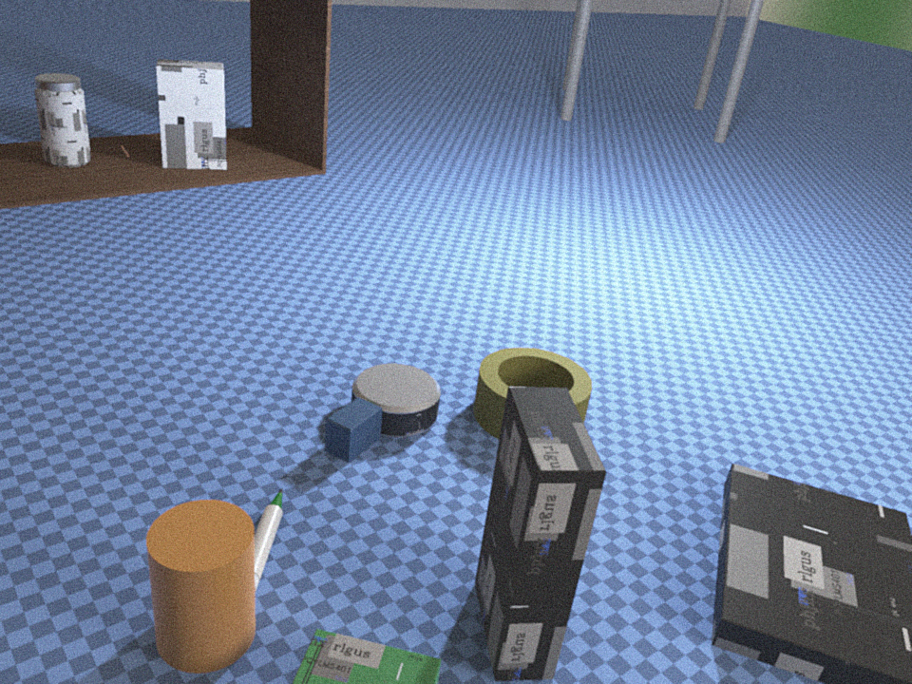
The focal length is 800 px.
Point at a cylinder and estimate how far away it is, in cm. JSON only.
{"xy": [202, 584], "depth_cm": 47.0}
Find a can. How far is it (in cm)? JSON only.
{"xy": [400, 397], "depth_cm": 74.4}
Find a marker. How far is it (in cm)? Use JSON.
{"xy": [266, 534], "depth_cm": 60.0}
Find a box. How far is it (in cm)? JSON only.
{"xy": [536, 530], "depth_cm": 46.2}
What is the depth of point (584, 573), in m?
0.62
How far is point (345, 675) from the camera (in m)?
0.48
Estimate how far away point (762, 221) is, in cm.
144.4
